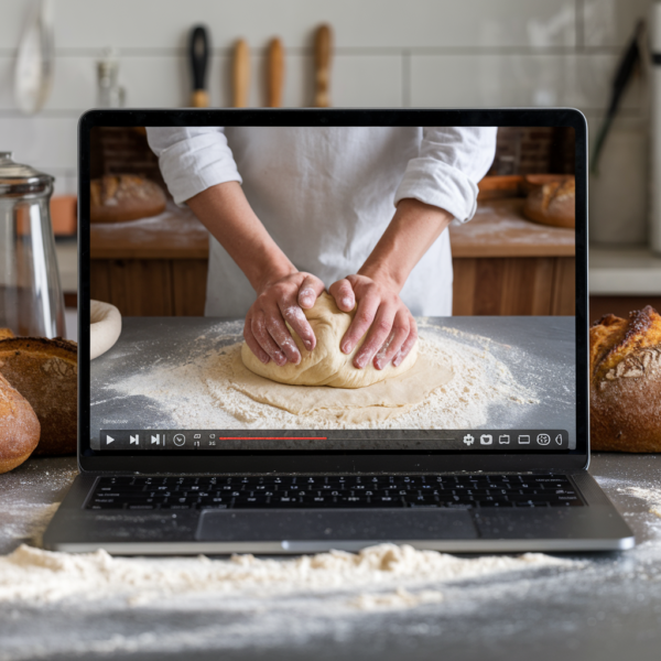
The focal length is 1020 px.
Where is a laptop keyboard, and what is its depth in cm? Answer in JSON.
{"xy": [333, 491], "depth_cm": 58.6}
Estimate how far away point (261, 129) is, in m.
0.63
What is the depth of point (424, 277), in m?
0.65
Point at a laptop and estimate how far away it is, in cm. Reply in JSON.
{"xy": [339, 462], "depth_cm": 62.4}
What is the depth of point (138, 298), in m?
0.65
